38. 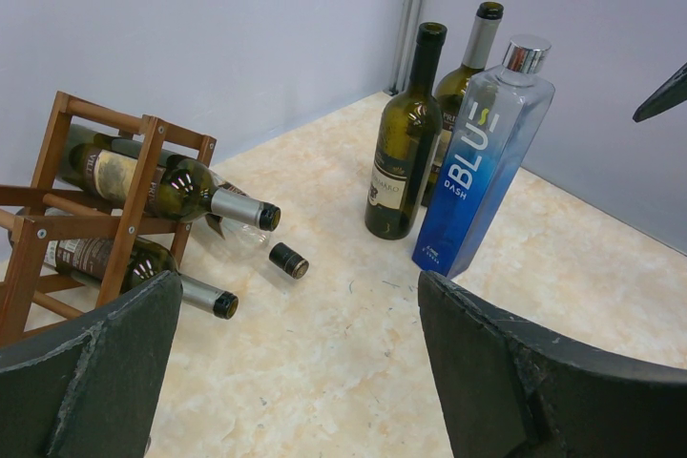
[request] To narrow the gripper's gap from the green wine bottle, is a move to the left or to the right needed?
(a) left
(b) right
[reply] (a)
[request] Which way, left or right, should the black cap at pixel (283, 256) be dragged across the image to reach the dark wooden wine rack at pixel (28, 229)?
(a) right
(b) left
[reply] (b)
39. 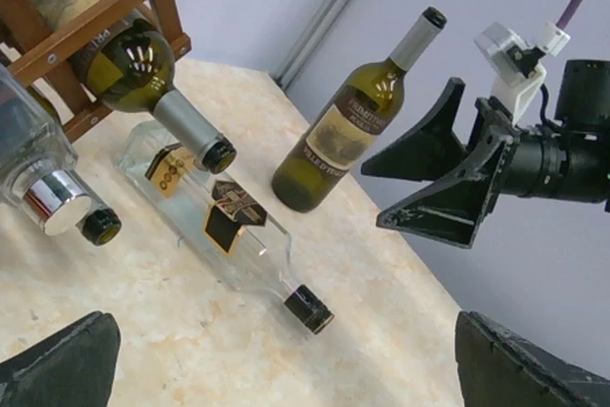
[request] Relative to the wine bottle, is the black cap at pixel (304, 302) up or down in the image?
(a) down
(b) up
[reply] (a)
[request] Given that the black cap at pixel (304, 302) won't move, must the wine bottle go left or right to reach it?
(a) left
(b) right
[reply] (b)
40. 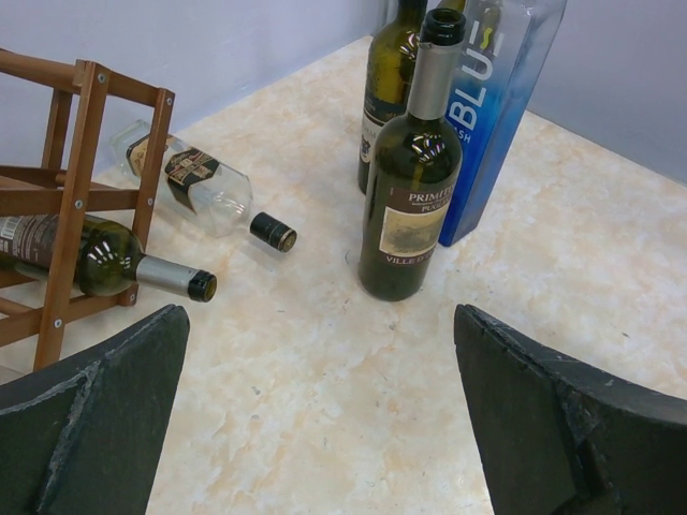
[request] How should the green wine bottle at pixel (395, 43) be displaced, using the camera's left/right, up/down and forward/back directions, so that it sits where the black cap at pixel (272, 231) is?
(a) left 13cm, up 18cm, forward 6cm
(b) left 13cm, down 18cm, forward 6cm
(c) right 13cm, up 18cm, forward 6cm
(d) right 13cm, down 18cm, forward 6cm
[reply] (b)
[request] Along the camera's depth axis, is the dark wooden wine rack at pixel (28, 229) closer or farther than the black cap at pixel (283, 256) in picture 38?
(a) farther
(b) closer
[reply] (b)
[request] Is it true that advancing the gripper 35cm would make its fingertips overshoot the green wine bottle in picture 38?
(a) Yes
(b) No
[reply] (a)
